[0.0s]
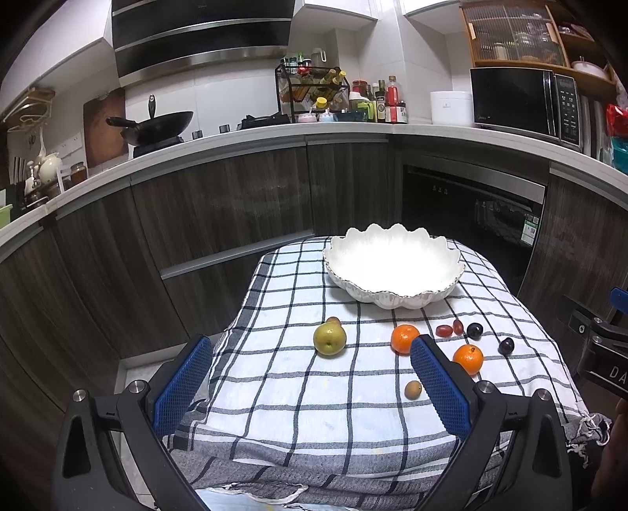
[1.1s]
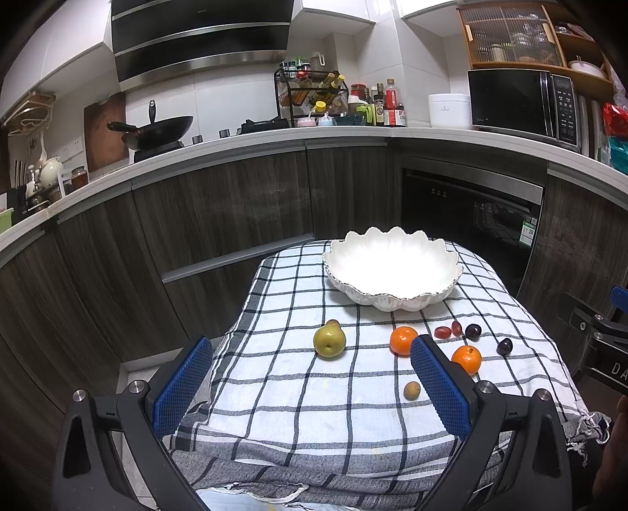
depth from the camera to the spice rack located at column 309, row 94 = 101 centimetres
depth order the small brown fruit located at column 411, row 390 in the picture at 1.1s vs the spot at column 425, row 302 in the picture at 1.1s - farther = The spot at column 425, row 302 in the picture at 1.1s
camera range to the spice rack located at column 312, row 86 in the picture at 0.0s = 95 centimetres
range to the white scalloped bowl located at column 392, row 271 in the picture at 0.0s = 51 centimetres
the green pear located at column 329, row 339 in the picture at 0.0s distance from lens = 32 centimetres
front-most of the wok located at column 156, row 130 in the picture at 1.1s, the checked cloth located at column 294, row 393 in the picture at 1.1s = The checked cloth
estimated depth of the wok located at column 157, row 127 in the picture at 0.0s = 64 centimetres
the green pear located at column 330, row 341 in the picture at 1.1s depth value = 33 centimetres
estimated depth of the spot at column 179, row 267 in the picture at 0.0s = 75 centimetres
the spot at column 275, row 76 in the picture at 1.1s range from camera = 98 centimetres
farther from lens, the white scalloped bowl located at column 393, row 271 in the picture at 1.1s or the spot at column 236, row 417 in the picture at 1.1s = The white scalloped bowl located at column 393, row 271 in the picture at 1.1s
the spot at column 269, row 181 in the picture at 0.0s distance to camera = 75 centimetres
